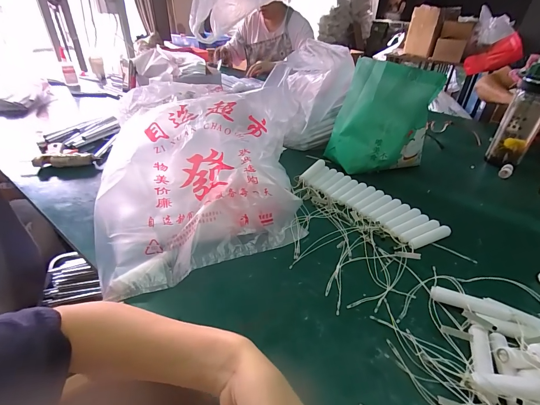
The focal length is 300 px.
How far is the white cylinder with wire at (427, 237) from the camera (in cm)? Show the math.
Edges: (409, 246), (450, 228)
Physical size ≈ 7.7 cm
Size in the image = sqrt((450 - 409)^2 + (246 - 228)^2) = 45 px
Depth = focal length * physical size / size in the image = 300 * 7.7 / 45 = 51.3 cm
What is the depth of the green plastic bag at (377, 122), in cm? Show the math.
Edges: (395, 63), (353, 174)
Physical size ≈ 27.0 cm
Size in the image = sqrt((395 - 353)^2 + (174 - 63)^2) = 119 px
Depth = focal length * physical size / size in the image = 300 * 27.0 / 119 = 68.1 cm
